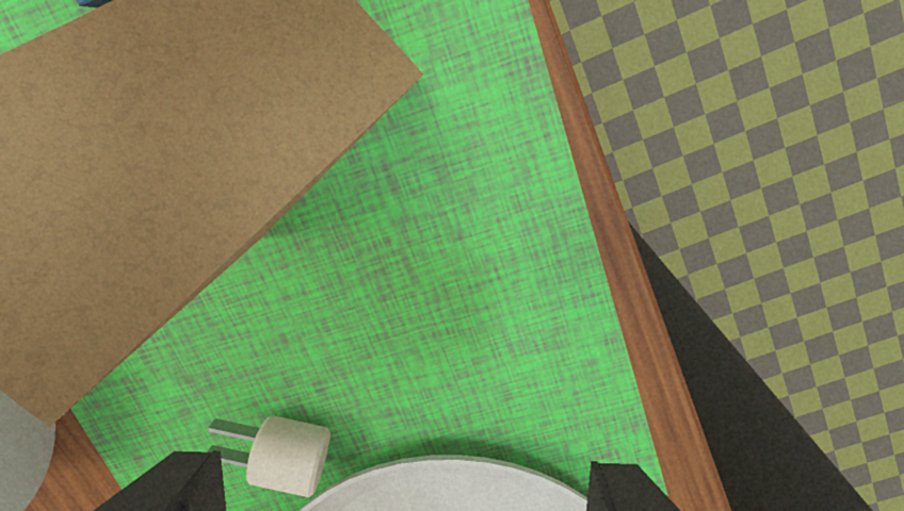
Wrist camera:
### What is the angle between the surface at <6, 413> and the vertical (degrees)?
0

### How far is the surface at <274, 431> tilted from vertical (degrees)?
7

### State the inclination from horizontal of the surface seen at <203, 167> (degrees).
54

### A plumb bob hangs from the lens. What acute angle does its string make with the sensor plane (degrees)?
70

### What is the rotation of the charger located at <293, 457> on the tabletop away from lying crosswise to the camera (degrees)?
13

